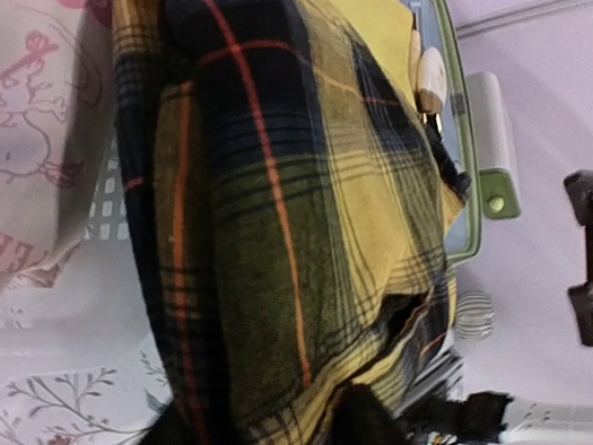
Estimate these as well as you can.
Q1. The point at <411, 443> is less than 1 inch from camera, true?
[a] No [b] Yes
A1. [a] No

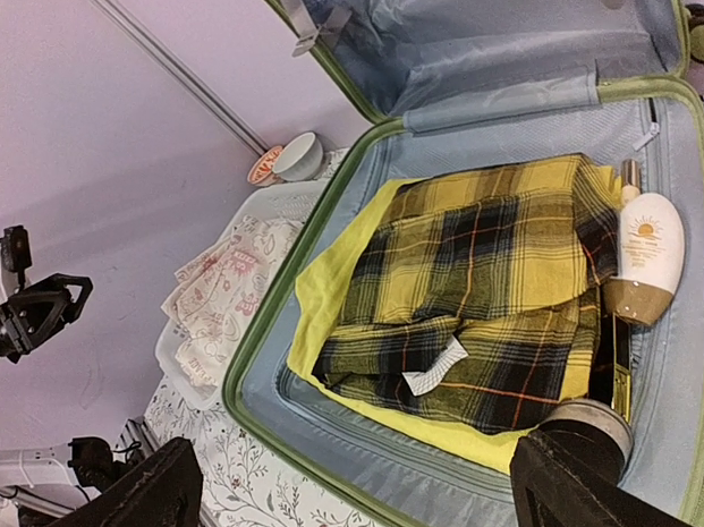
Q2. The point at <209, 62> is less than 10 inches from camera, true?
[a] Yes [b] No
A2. [b] No

